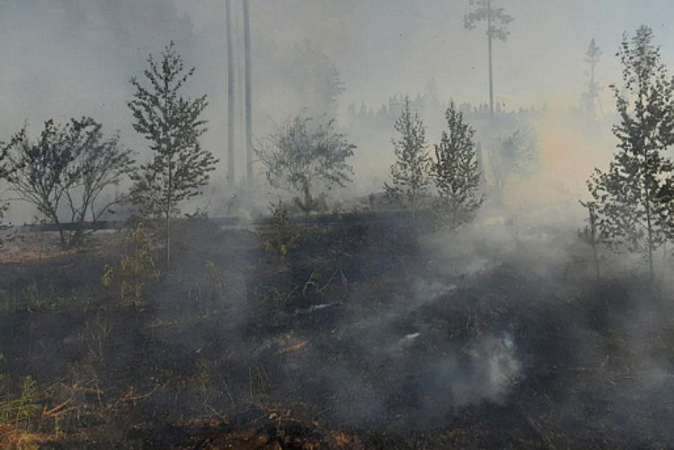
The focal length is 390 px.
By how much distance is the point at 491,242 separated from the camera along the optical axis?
15878 mm

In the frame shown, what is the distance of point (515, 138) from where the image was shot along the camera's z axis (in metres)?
28.2

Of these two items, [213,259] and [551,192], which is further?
[551,192]

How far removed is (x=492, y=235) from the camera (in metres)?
16.8

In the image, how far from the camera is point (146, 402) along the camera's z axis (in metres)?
7.78

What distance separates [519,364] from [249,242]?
11.4m

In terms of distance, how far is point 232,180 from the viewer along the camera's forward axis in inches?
1151

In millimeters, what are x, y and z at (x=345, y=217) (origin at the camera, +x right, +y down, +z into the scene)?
(552, -450, 19071)

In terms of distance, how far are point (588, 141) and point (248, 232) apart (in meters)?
46.8

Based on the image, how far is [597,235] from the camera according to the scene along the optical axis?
15.1 meters

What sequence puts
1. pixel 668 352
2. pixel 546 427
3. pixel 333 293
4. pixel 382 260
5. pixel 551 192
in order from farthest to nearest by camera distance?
1. pixel 551 192
2. pixel 382 260
3. pixel 333 293
4. pixel 668 352
5. pixel 546 427

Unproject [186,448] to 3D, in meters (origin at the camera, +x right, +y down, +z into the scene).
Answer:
(-2.01, 3.06, 6.20)

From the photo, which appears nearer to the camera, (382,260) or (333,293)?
(333,293)

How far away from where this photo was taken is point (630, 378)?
7.48 meters

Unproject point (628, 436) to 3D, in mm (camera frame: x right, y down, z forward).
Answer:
(4721, 3397, 6015)

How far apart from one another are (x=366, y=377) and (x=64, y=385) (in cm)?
543

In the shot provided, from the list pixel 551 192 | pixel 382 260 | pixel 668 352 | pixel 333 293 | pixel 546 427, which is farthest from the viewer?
pixel 551 192

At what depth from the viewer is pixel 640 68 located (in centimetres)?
918

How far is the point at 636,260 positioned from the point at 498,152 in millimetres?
17354

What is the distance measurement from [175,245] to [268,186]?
14.0 m

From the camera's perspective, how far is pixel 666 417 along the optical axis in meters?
6.37

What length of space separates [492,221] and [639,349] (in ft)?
38.1
